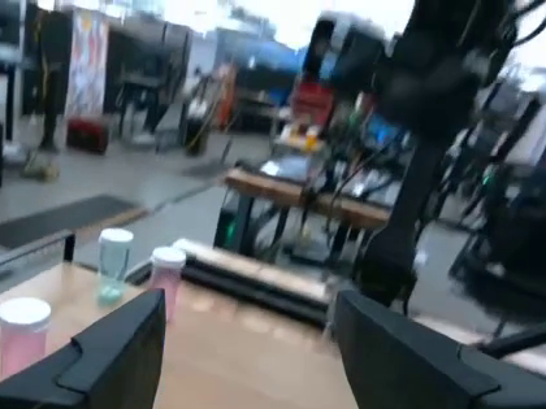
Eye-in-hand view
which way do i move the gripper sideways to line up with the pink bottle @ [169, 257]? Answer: left
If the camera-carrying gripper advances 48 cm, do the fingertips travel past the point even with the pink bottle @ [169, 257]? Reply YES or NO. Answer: YES
